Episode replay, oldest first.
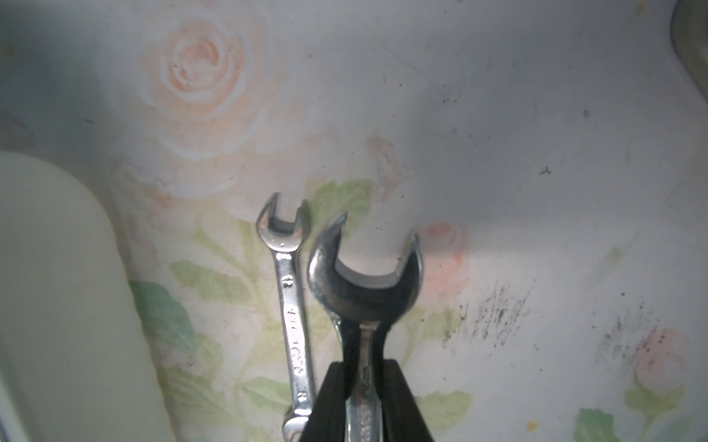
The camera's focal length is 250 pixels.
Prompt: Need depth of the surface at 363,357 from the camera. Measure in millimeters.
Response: Close to 85 millimeters.

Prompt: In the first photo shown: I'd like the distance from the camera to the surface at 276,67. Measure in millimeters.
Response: Its depth is about 122 millimeters.

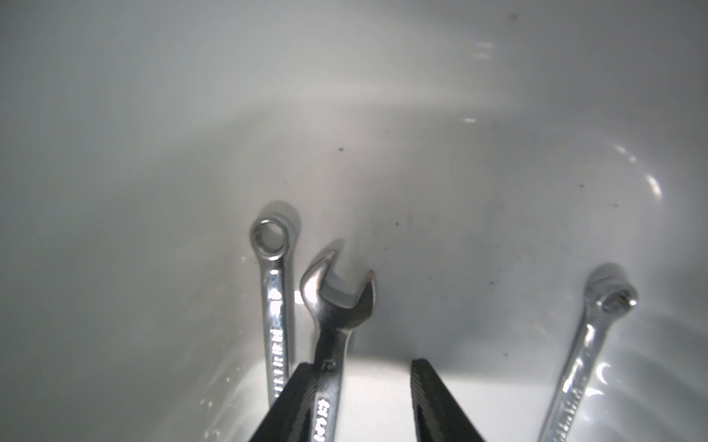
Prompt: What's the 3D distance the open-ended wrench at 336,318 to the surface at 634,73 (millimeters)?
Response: Around 112 millimeters.

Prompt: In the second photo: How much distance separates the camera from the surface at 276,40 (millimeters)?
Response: I'd estimate 71 millimeters.

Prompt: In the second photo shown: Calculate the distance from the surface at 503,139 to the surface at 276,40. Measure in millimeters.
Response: Just about 72 millimeters.

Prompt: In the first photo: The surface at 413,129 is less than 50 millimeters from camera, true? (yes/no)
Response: No.

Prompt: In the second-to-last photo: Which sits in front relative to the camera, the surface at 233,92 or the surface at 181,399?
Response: The closer one is the surface at 233,92.

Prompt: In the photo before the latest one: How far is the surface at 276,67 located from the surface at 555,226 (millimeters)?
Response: About 169 millimeters, straight-line.

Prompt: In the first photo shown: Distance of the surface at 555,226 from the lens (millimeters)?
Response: 139 millimeters from the camera.

